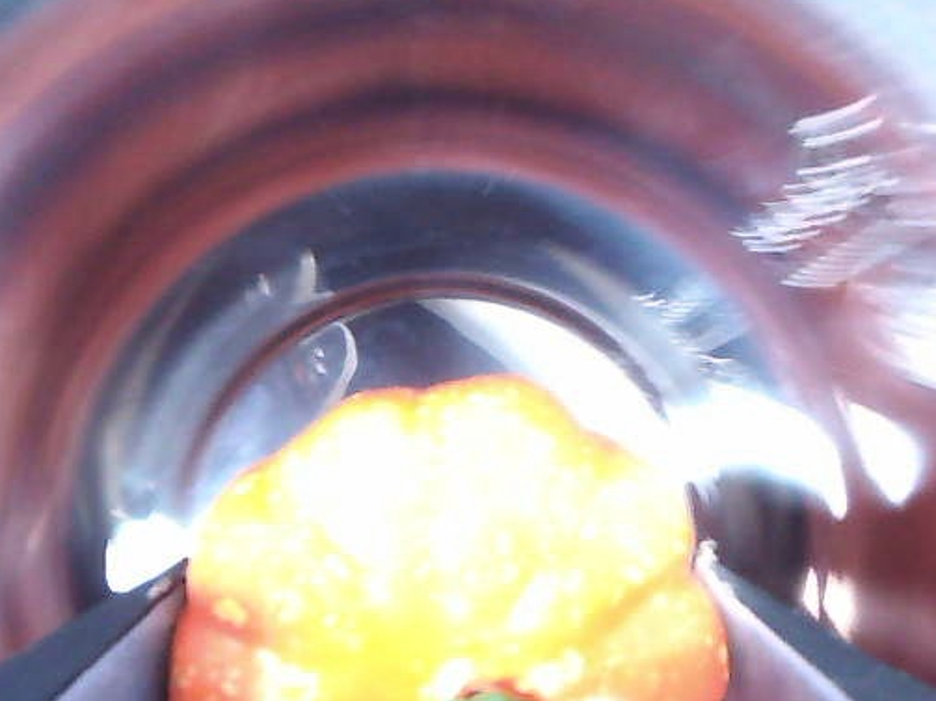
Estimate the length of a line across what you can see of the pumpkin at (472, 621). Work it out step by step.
Physical size ≈ 6.4 cm
Edge pixels: (179, 621), (719, 621)
Size in the image = 719 - 179 = 540 px
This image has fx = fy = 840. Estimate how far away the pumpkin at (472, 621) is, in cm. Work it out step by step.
Depth = focal length * physical size / size in the image = 840 * 6.4 / 540 = 10.0 cm
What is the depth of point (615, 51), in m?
0.145
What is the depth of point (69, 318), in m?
0.154
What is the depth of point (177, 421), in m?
0.174
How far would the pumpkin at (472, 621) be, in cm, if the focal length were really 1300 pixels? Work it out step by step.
Depth = focal length * physical size / size in the image = 1300 * 6.4 / 540 = 15.4 cm
